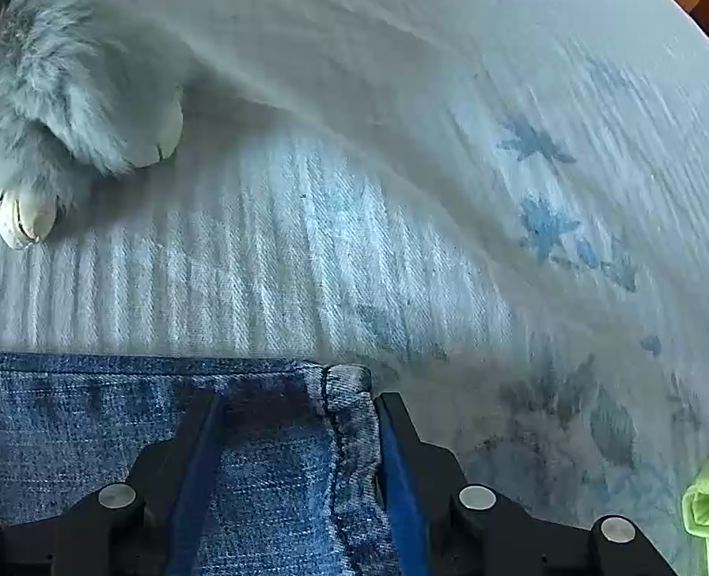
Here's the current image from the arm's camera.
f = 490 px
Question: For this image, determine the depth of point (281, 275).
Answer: about 4.9 inches

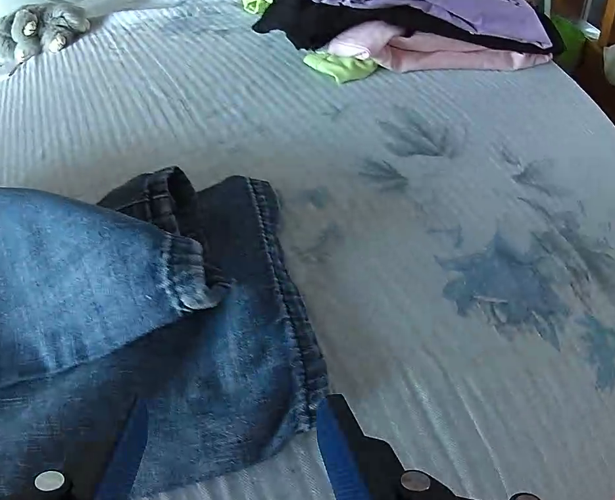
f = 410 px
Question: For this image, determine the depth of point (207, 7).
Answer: about 15.3 inches

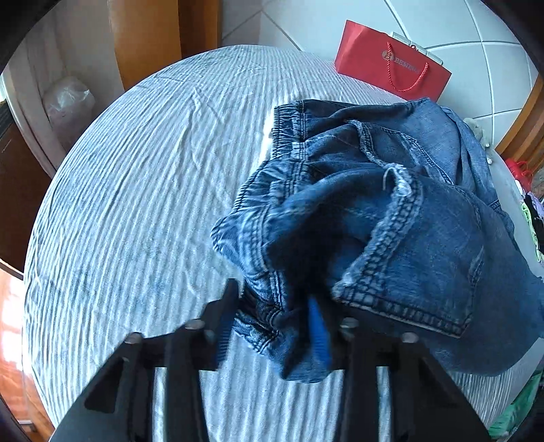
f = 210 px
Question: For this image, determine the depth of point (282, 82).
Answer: about 10.7 inches

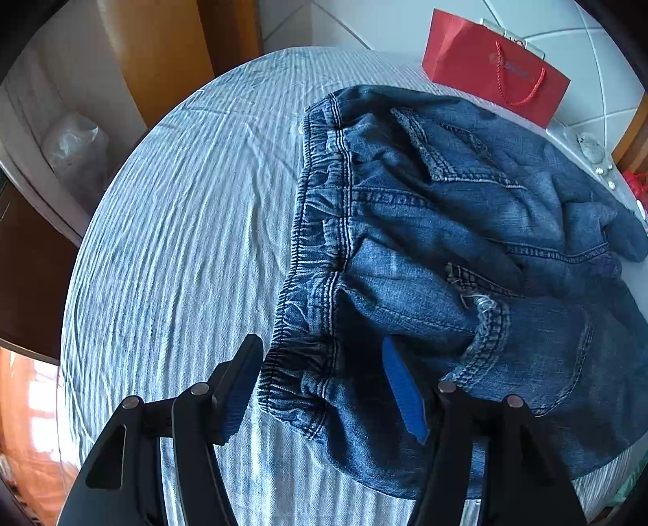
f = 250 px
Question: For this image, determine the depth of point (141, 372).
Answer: about 4.6 inches

